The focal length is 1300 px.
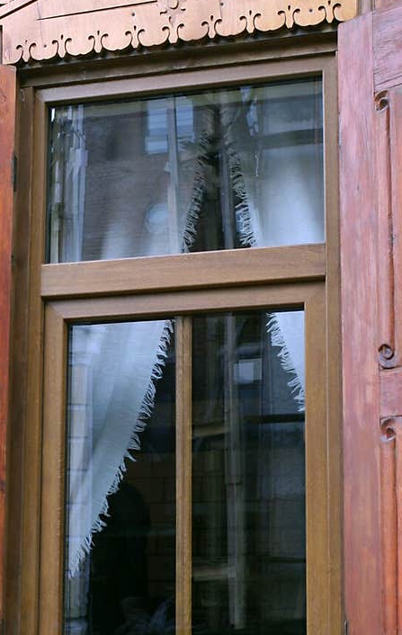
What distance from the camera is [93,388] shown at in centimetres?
288

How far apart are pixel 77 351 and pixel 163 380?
0.69ft

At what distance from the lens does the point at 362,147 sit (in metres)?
2.67

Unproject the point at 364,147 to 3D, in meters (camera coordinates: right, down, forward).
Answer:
(0.33, -0.34, 2.67)

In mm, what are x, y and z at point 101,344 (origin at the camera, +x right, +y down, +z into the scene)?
(-221, 59, 2892)

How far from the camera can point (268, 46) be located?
290cm

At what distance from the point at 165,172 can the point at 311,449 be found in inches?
28.3

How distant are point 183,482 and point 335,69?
94cm

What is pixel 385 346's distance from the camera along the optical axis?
2548 mm

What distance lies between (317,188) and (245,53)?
34 centimetres

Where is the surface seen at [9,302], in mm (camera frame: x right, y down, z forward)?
(-404, -31, 2757)

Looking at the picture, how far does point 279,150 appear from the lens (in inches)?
114

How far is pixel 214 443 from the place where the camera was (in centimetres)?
278

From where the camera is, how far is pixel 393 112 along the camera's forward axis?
2.63 metres

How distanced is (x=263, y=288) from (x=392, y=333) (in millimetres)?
366

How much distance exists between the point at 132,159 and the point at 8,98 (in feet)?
1.02

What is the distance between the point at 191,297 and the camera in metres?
2.84

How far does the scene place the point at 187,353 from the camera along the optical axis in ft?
9.29
